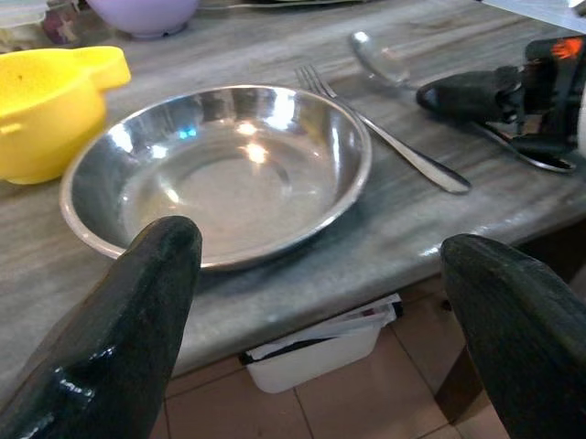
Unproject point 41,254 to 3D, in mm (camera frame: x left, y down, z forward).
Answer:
(135, 20, 195)

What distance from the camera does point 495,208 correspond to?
7.96 inches

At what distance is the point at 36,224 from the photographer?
212 mm

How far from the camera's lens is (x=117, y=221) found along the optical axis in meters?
0.193

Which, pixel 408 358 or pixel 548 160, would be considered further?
pixel 408 358

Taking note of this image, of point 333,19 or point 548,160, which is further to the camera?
point 333,19

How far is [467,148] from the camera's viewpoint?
0.795 feet

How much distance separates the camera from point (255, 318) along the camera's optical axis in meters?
0.165

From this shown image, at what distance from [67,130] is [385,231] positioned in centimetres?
19.2

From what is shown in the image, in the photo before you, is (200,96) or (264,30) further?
(264,30)

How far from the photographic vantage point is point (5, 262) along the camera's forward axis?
0.193 m

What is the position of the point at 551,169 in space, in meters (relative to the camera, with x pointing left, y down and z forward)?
(-0.151, -0.029, 0.218)

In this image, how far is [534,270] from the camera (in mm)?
73

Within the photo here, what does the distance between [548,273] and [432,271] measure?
11.5 cm

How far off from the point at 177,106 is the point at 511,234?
8.46 inches

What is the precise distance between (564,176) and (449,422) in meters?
0.738

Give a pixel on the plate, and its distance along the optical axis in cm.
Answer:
[220,174], 23.3 cm

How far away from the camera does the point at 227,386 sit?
853mm
